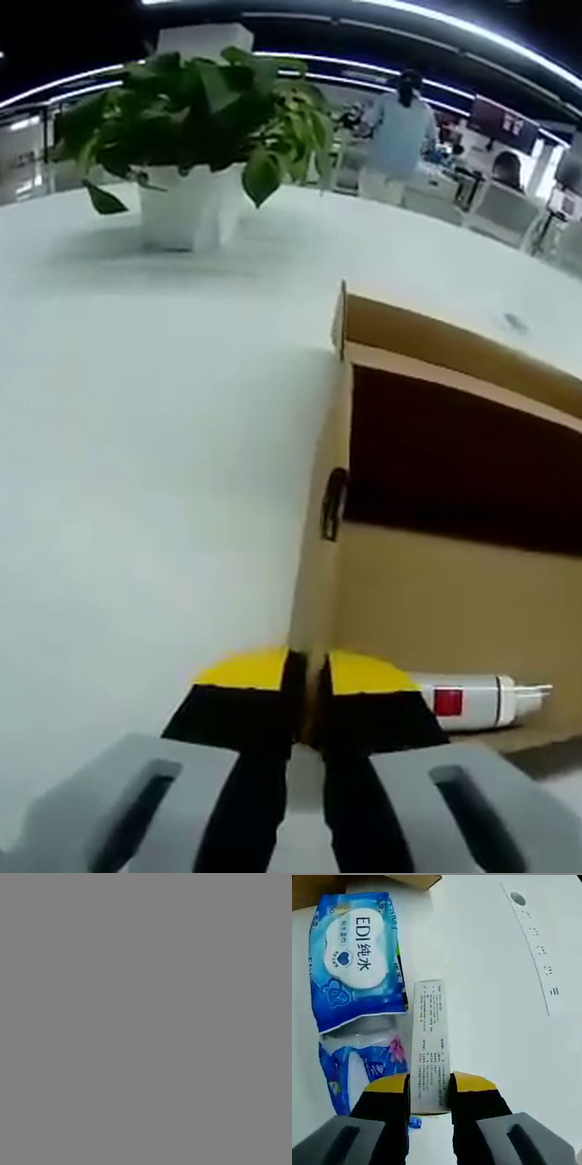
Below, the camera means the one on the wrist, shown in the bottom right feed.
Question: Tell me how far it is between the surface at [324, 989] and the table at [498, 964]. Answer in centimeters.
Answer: approximately 24.6 cm

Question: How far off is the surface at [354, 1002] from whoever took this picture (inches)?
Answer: approximately 6.8 in

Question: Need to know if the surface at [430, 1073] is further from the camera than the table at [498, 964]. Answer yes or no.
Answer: no

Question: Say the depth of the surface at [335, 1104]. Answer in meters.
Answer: approximately 0.151 m

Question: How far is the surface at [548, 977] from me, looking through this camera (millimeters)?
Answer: approximately 286 mm

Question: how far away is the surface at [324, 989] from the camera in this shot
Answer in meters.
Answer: approximately 0.162 m

